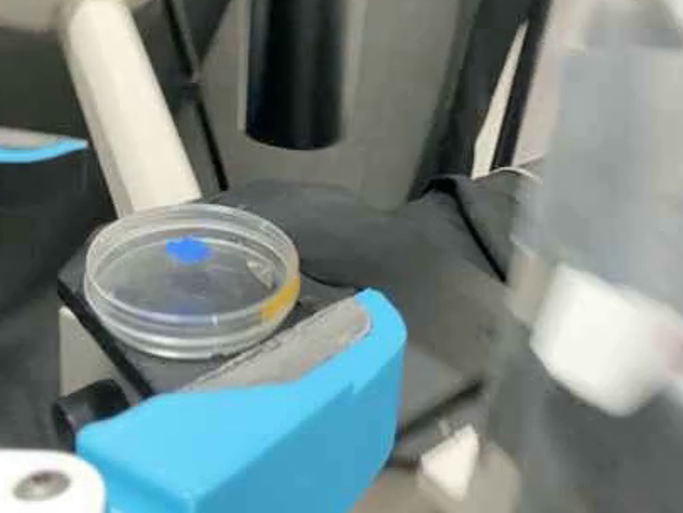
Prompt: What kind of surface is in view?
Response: A dark, flat surface

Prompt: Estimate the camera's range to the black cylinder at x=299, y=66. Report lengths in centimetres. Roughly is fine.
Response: approx. 27cm

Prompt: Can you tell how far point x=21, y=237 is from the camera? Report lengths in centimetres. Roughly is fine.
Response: approx. 103cm

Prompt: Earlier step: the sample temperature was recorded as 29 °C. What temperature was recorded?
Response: 29 °C

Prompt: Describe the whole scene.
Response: A clear, shallow round dish with a blue mark and a yellowish patch sits on a dark surface beside a bright blue part with a grey top. Behind it are a cream-coloured post, a black cylinder and dark material. A blurry translucent object with a white piece fills the right side.

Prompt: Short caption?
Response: Clear round dish near a bright blue part

